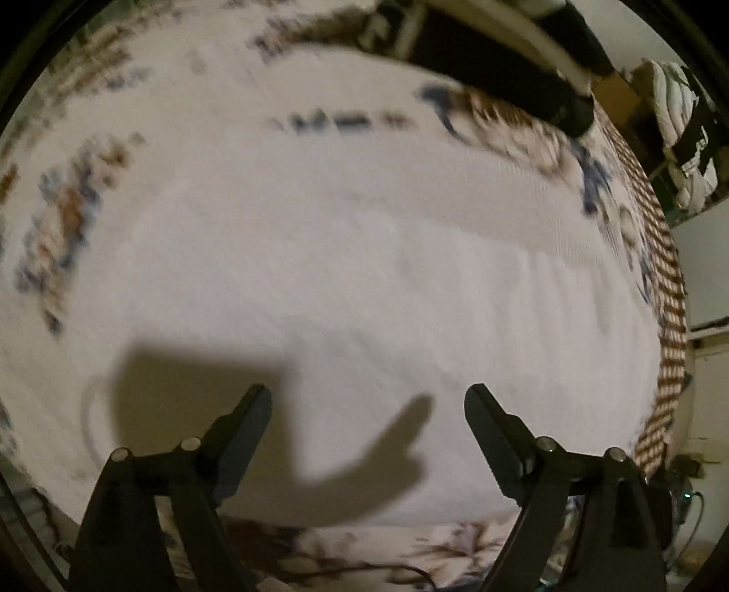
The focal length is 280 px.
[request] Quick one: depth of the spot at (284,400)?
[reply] 6.0 inches
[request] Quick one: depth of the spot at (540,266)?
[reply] 7.8 inches
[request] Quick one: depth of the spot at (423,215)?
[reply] 7.6 inches
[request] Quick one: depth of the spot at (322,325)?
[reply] 6.5 inches
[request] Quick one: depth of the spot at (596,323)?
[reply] 7.8 inches
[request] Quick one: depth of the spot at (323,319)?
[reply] 6.6 inches
